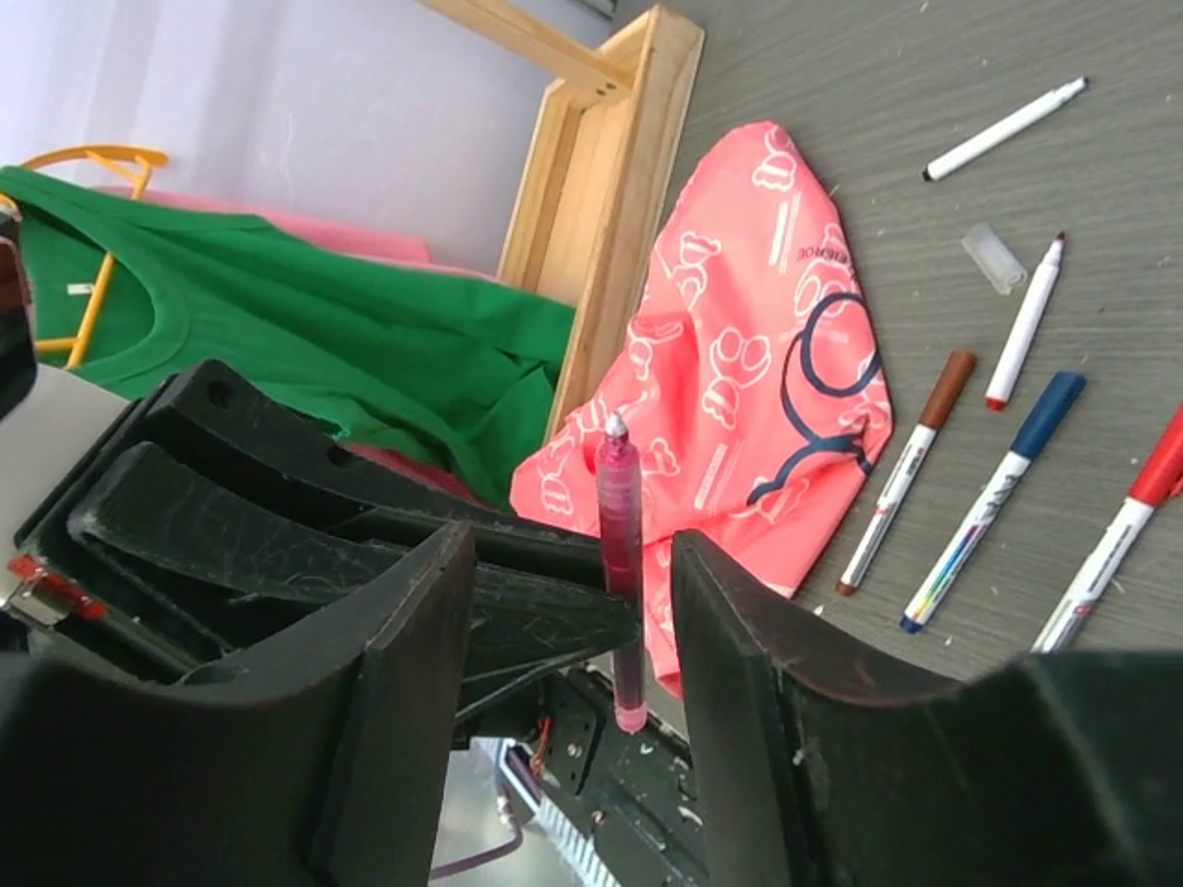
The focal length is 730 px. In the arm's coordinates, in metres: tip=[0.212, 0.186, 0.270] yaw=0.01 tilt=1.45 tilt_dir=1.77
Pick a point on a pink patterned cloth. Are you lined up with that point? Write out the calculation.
Pink patterned cloth: at (745, 383)
Spot straight below the gripper: (1147, 664)
Offset right in the picture ≈ -0.147 m
Offset up in the picture ≈ 0.191 m
Picture right, in the arm's axes = (cos(yaw), sin(yaw)) = (cos(0.01), sin(0.01)) = (1.000, 0.010)
Picture up, in the arm's axes = (-sin(yaw), cos(yaw)) = (-0.010, 1.000)
Move = offset right * picture right + offset up * picture up = -0.147 * (1.000, 0.010) + 0.191 * (-0.010, 1.000) = (-0.149, 0.190) m
Target = tip + move = (0.212, 0.186) + (-0.149, 0.190) = (0.063, 0.376) m
Distance to move = sqrt((-0.149)^2 + 0.190^2) = 0.241 m
Lined up (within 0.02 m)? 0.241 >= 0.02, so no
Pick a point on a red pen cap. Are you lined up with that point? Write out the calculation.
Red pen cap: at (1159, 481)
Spot straight below the gripper: (1147, 664)
Offset right in the picture ≈ 0.029 m
Offset up in the picture ≈ 0.064 m
Picture right, in the arm's axes = (cos(yaw), sin(yaw)) = (cos(0.01), sin(0.01)) = (1.000, 0.010)
Picture up, in the arm's axes = (-sin(yaw), cos(yaw)) = (-0.010, 1.000)
Move = offset right * picture right + offset up * picture up = 0.029 * (1.000, 0.010) + 0.064 * (-0.010, 1.000) = (0.028, 0.064) m
Target = tip + move = (0.212, 0.186) + (0.028, 0.064) = (0.240, 0.250) m
Distance to move = sqrt(0.028^2 + 0.064^2) = 0.070 m
Lined up (within 0.02 m)? 0.070 >= 0.02, so no
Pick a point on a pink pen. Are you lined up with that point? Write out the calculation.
Pink pen: at (618, 461)
Spot straight below the gripper: (1147, 664)
Offset right in the picture ≈ 0.011 m, ignoring height (the point only appears left of the landing spot because of the viewpoint)
Offset up in the picture ≈ 0.014 m
Picture right, in the arm's axes = (cos(yaw), sin(yaw)) = (cos(0.01), sin(0.01)) = (1.000, 0.010)
Picture up, in the arm's axes = (-sin(yaw), cos(yaw)) = (-0.010, 1.000)
Move = offset right * picture right + offset up * picture up = 0.011 * (1.000, 0.010) + 0.014 * (-0.010, 1.000) = (0.011, 0.014) m
Target = tip + move = (0.212, 0.186) + (0.011, 0.014) = (0.223, 0.200) m
Distance to move = sqrt(0.011^2 + 0.014^2) = 0.018 m
Lined up (within 0.02 m)? 0.018 < 0.02, so yes
